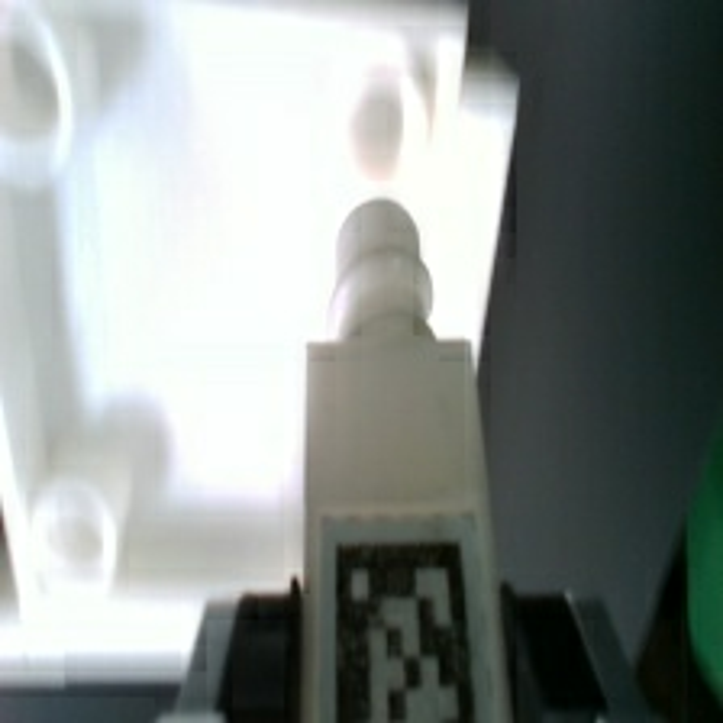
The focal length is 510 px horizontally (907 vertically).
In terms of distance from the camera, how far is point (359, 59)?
0.617ft

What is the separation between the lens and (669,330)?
0.805ft

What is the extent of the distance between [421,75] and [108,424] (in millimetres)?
157

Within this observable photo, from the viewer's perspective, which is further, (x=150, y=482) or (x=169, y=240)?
(x=150, y=482)

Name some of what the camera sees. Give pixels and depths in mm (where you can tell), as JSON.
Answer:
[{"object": "leg", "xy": [398, 485]}, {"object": "large white panel", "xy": [162, 292], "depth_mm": 209}]

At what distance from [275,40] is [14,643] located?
0.19 metres

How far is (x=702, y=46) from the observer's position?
205mm

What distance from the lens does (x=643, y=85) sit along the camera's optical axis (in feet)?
0.68

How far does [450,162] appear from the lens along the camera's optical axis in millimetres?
189

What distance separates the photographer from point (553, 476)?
0.871 feet

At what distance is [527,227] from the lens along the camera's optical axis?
221 millimetres

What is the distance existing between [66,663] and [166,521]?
55 mm

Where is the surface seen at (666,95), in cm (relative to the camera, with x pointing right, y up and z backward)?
(12.3, 6.0, -21.0)

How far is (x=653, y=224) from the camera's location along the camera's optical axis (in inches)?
8.95

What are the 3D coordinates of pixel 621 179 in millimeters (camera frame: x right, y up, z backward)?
(109, 43, -219)

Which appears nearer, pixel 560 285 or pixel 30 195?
pixel 30 195

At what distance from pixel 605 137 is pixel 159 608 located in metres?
0.22

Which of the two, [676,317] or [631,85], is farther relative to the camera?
[676,317]
